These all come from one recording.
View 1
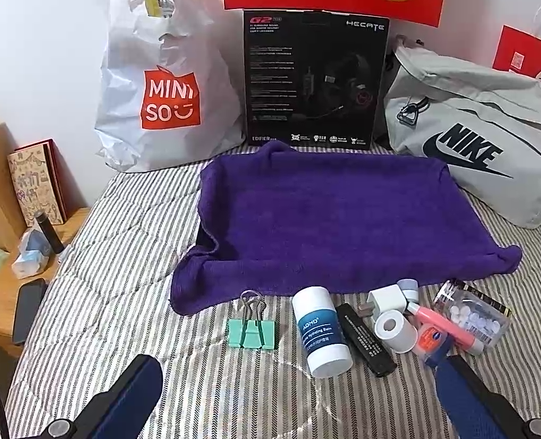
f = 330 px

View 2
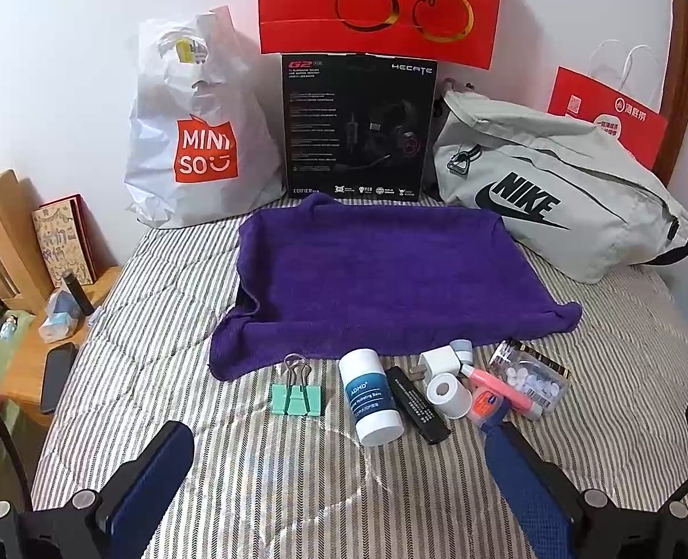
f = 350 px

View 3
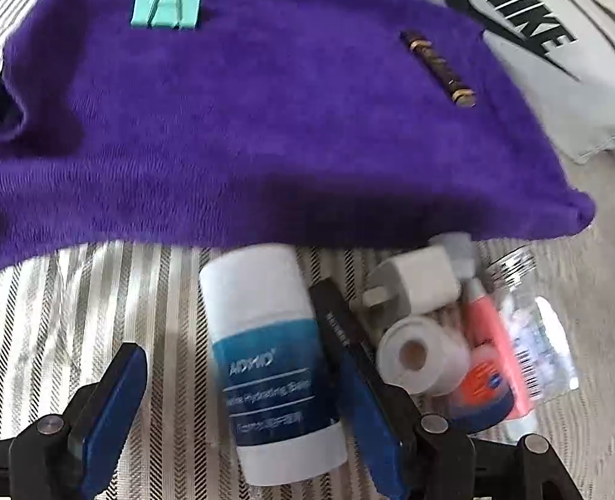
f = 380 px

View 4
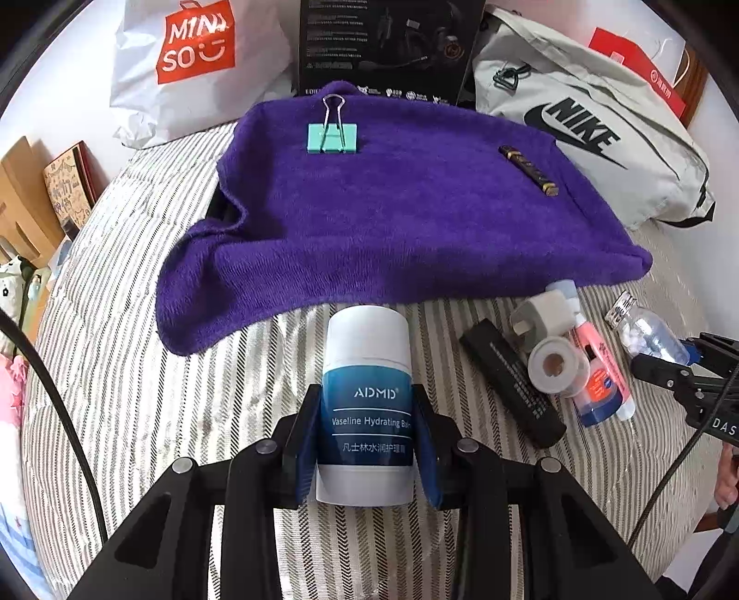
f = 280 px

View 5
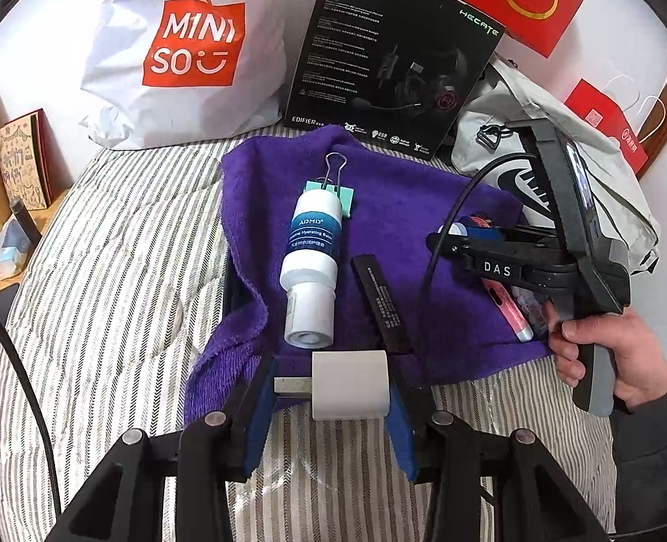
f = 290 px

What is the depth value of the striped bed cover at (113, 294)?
15.9 centimeters from the camera.
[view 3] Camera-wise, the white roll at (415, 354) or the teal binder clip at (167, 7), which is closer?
It's the white roll.
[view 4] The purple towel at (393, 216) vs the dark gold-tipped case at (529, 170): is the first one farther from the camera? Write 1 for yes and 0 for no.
0
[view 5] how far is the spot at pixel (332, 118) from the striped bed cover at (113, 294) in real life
~30.1 centimeters
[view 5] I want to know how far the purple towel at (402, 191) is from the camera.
Depth: 29.2 centimeters.
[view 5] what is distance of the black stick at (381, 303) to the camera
Somewhere near 19.3 centimeters.
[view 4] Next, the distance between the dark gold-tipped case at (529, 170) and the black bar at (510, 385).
Around 23.2 centimeters, point to point.
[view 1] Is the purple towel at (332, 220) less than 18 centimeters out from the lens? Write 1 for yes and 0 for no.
0
